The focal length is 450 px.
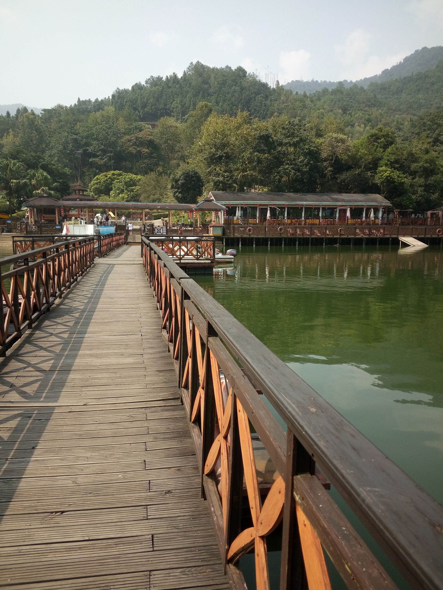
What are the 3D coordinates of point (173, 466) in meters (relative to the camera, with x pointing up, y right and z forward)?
(-1.03, -0.29, 2.70)

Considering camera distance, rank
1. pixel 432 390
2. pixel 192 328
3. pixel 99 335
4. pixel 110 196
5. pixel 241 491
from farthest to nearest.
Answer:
pixel 110 196 → pixel 432 390 → pixel 99 335 → pixel 192 328 → pixel 241 491

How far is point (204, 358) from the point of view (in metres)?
2.38

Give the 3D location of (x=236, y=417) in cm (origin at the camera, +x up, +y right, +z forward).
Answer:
(-48, 6, 174)

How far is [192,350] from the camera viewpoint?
2852 millimetres

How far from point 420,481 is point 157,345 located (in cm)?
319

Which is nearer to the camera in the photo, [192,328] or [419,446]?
[192,328]

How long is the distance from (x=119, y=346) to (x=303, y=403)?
14.3 ft

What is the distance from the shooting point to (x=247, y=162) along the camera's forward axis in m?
44.3

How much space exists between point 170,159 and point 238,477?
81319mm

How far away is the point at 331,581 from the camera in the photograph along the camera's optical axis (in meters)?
3.44

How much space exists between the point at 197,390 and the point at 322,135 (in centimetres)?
5757

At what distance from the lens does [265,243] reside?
3572cm

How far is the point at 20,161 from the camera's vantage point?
5722 centimetres

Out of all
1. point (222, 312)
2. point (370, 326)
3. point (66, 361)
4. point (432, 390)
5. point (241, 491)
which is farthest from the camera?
point (370, 326)

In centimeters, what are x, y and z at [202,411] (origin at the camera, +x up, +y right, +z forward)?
(-63, -10, 246)

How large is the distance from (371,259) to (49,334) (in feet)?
80.7

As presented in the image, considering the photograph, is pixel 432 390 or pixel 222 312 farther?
pixel 432 390

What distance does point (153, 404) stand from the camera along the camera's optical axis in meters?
3.60

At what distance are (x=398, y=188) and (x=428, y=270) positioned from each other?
82.8ft

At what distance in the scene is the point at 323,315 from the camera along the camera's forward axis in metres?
12.5

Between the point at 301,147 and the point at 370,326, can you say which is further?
the point at 301,147

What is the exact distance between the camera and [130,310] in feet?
24.3
